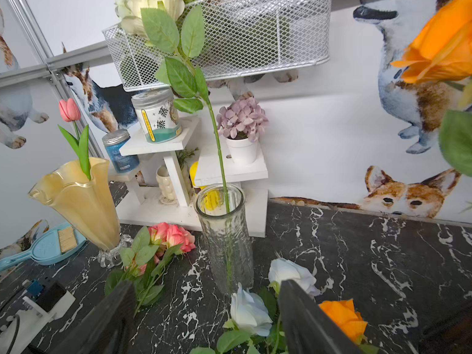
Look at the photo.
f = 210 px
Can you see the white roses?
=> yep
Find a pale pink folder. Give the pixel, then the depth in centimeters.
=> I can't answer that: there isn't a pale pink folder in the photo.
